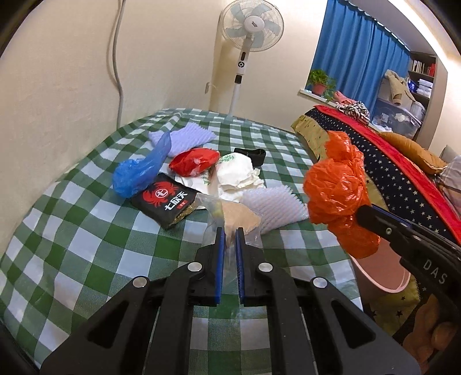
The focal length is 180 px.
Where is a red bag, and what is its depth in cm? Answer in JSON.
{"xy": [192, 161], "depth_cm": 24.8}
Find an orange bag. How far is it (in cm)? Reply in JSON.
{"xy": [335, 183], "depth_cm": 12.8}
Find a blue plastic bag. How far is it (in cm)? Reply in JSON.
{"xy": [133, 176], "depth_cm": 19.3}
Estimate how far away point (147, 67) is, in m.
0.361
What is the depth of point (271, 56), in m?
1.154
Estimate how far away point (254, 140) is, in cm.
46.2
